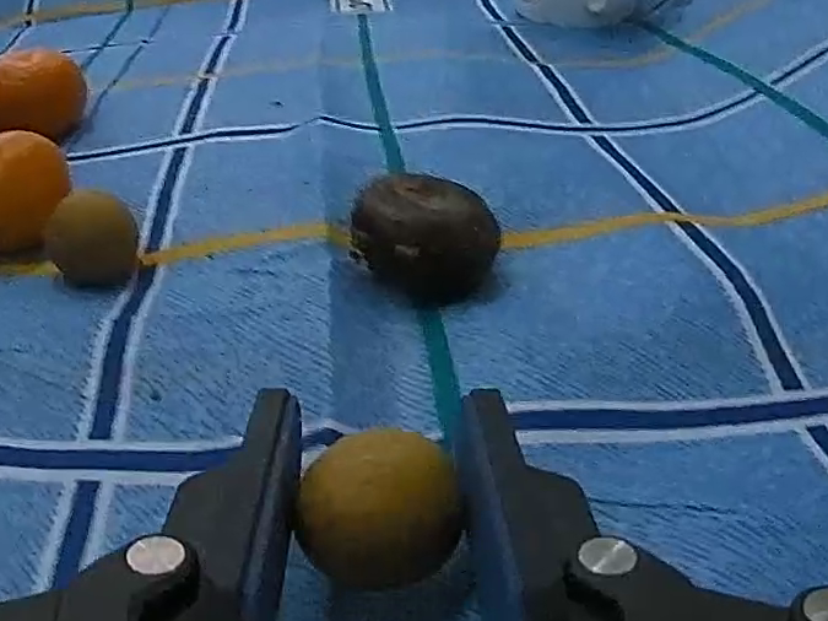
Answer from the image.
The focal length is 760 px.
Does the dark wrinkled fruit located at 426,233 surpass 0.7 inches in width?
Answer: yes
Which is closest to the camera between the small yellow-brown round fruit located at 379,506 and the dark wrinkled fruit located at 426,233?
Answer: small yellow-brown round fruit
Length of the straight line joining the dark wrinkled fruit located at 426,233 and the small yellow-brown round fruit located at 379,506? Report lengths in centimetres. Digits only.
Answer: 8.9
